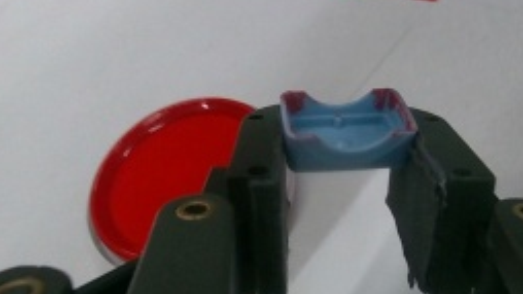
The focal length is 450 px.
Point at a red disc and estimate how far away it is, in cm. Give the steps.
Position in the image: (159, 161)
Endpoints: (95, 230), (226, 100)
Size in pixels = √((226 - 95)² + (230 - 100)²) = 185 px
Actual size ≈ 7.1 cm
Depth = focal length · actual size / size in pixels = 450 · 7.1 / 185 = 17.3 cm
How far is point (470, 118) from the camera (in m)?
0.176
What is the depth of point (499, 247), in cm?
7.5
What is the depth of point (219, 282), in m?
0.062
